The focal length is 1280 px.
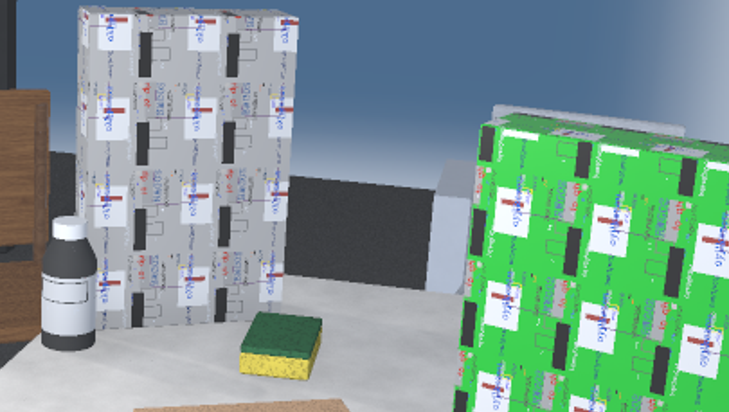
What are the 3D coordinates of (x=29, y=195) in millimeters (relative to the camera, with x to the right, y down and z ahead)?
(-737, -24, 2786)

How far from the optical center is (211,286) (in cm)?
119.3

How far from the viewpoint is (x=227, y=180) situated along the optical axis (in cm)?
117.2

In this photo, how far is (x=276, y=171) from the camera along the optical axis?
46.76 inches

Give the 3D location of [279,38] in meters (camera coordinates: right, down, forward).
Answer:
(-0.076, -0.151, 1.155)

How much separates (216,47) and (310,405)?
34.5 cm

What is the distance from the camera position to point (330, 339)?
3.899 ft

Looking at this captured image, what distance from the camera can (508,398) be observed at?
81.1 centimetres

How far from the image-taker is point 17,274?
2.741 m

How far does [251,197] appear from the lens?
1185 mm

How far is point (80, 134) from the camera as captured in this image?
45.15 inches

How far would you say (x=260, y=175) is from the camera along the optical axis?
3.880ft

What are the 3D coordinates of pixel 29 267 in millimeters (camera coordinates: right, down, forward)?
(-739, 135, 2795)
